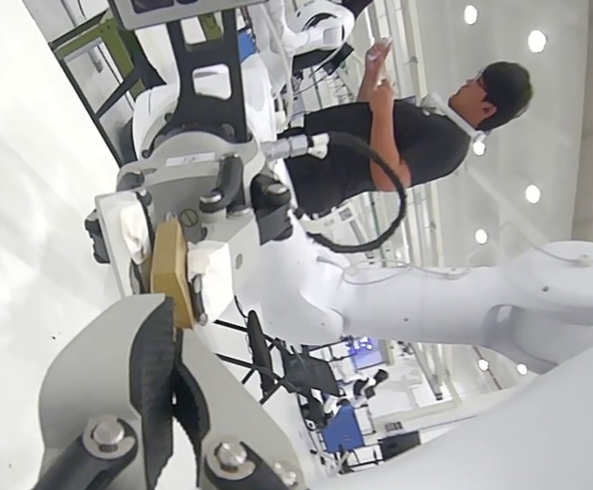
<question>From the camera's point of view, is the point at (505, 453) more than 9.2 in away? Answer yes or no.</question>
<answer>Yes</answer>
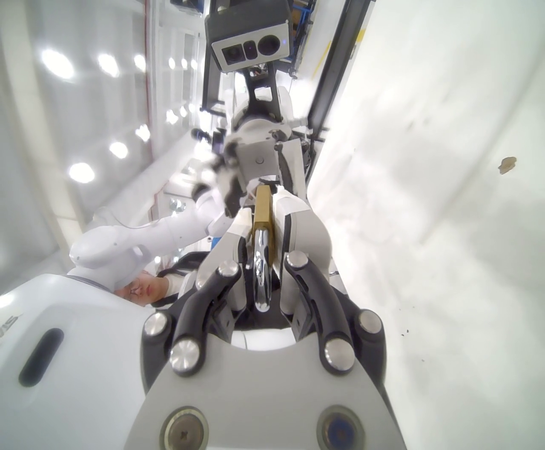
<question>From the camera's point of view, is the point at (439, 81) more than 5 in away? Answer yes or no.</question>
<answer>Yes</answer>
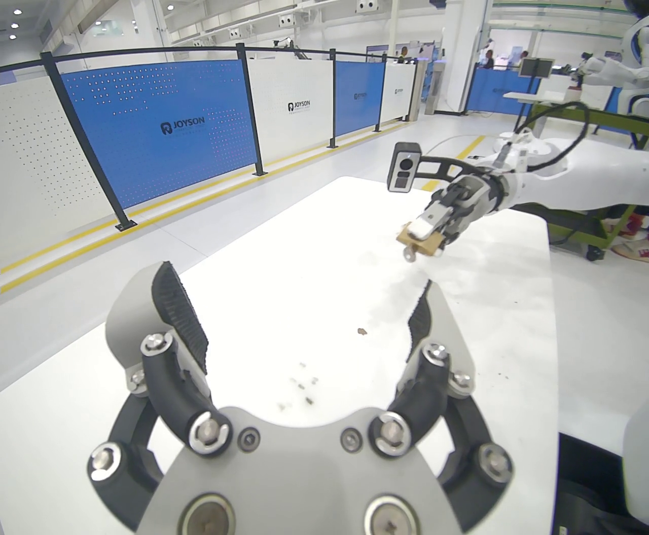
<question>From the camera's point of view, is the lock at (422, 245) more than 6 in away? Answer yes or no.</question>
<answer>Yes</answer>
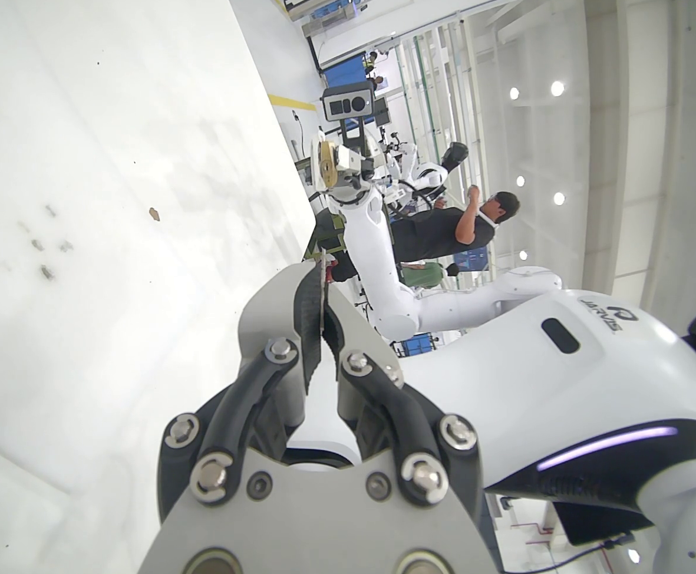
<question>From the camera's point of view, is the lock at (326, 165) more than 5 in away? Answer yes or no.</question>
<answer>Yes</answer>
